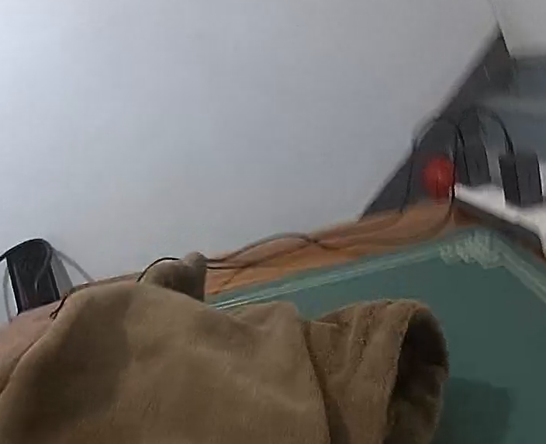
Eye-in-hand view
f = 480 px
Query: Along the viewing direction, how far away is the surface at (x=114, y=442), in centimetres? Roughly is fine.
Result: That's 18 cm.
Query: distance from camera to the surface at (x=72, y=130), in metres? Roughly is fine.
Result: About 2.03 m.
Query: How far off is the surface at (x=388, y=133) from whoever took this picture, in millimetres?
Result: Estimated at 2077 mm.
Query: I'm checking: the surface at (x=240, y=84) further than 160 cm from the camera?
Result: yes
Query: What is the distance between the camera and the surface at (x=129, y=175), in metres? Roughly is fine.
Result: It's about 2.09 m away.
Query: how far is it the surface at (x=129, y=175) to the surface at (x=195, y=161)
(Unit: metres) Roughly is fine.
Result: The distance is about 0.30 m.
